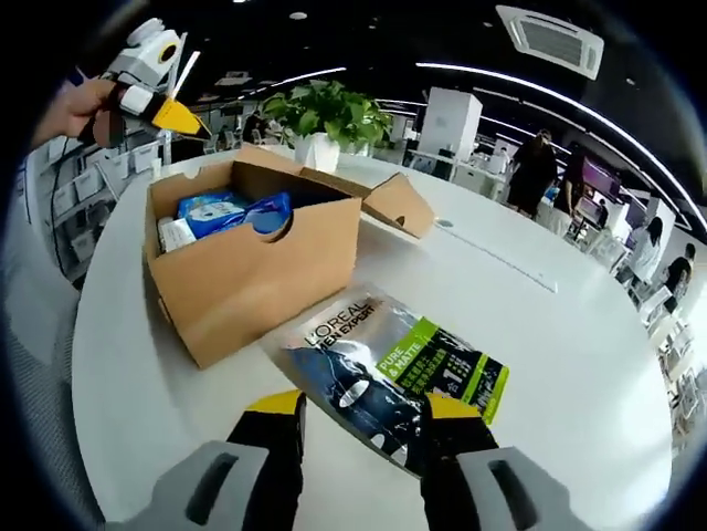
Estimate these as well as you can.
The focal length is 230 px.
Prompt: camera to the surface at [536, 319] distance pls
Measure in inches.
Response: 9.1 inches

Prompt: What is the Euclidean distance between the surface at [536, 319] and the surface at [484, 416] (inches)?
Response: 6.8 inches

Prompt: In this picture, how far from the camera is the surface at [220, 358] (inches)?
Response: 5.5 inches

